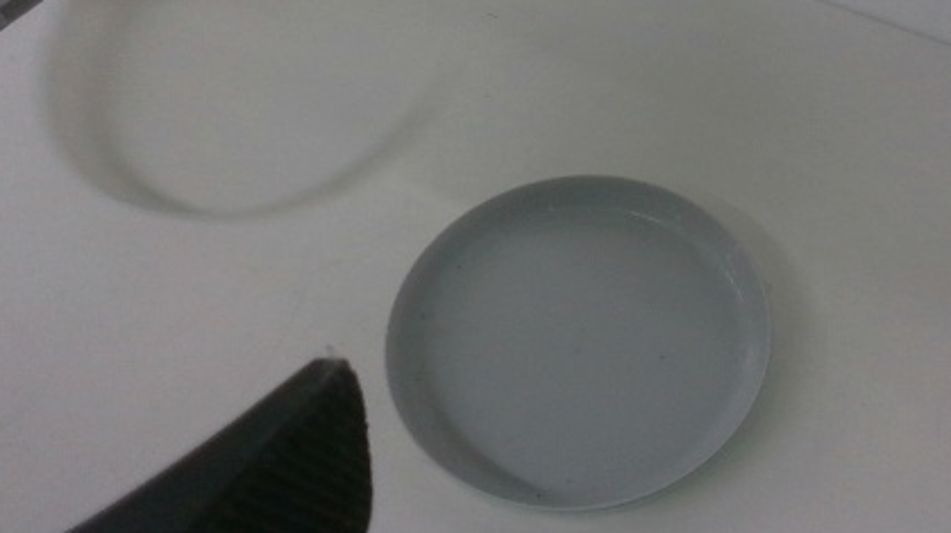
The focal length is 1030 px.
> How wide does the light grey bowl measure, in mm? Roughly is fine.
about 187 mm
> What is the distance between the camera and the light grey bowl, in mm? Roughly is fine.
about 519 mm
